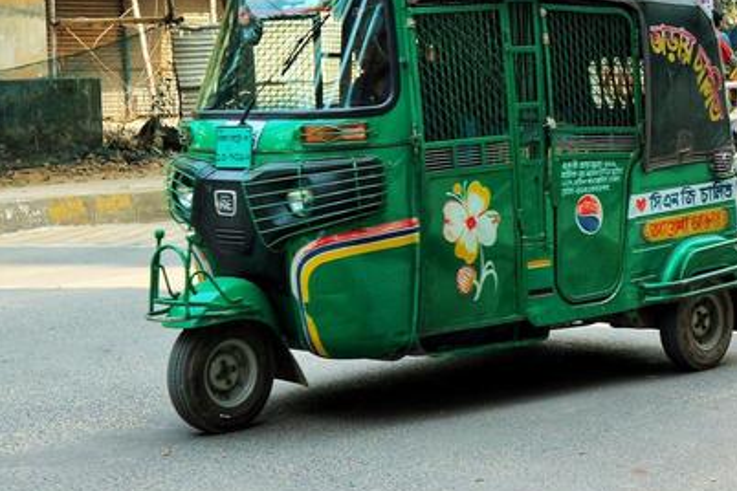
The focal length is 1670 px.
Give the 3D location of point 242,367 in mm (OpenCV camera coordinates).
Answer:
(-564, 549, 7688)

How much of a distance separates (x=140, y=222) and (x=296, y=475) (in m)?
12.2

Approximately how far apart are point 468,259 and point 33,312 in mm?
4340

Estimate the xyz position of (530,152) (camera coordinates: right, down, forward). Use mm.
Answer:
(782, -446, 8044)

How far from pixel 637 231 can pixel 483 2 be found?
1.52 metres

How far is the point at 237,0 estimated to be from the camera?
806 cm

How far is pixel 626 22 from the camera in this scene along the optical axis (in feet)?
27.9

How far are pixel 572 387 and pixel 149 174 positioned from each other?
46.2ft

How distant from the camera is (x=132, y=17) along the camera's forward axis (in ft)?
91.6

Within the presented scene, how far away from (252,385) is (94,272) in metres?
5.95

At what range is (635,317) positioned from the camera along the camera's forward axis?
8.70m

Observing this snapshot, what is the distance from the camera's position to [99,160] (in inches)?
902

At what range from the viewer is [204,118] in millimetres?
8006

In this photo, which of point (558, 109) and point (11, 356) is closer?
point (558, 109)

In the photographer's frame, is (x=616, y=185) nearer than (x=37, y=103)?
Yes

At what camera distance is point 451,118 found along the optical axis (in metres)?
7.80

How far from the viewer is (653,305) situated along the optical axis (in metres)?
8.62

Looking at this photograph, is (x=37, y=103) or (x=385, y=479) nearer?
(x=385, y=479)

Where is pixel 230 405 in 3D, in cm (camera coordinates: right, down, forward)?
(-61, 71, 761)

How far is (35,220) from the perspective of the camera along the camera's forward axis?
60.2 ft

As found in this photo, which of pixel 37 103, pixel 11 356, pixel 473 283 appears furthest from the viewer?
pixel 37 103

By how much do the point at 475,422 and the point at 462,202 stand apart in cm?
102

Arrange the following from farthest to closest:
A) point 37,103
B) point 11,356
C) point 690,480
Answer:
point 37,103
point 11,356
point 690,480
